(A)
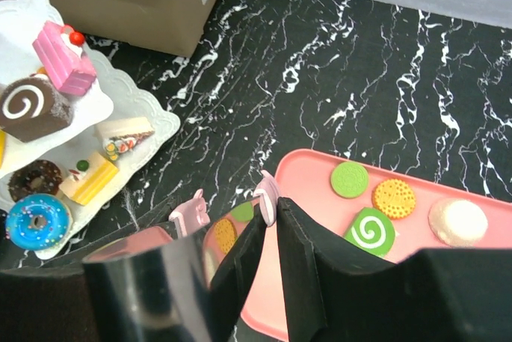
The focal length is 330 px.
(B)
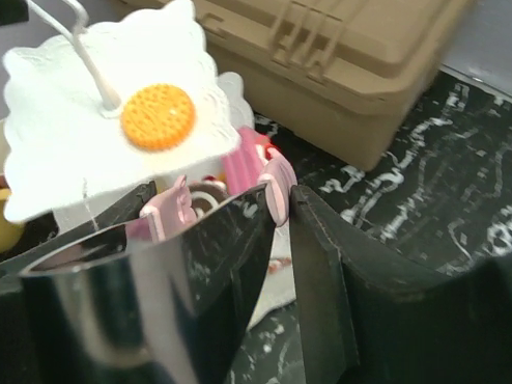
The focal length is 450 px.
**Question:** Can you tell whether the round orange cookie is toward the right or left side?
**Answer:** Left.

